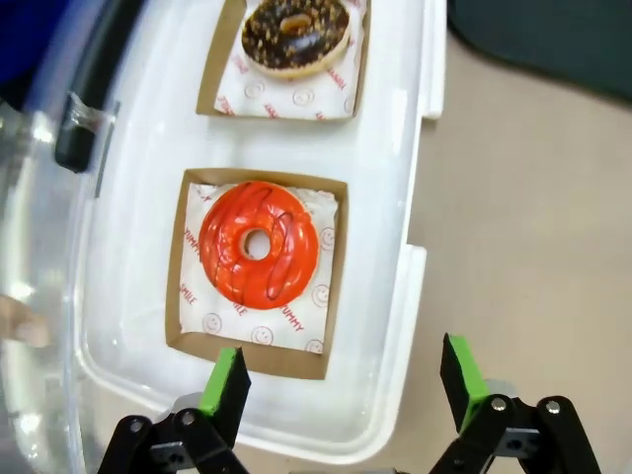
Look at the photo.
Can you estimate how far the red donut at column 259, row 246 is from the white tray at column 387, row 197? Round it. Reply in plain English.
roughly 10 centimeters
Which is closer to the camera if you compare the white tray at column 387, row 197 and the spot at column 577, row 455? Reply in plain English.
The spot at column 577, row 455 is in front.
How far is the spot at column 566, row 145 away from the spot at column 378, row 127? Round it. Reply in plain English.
Estimated: 17 centimeters.
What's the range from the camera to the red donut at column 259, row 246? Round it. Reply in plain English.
I'd estimate 26 centimeters.
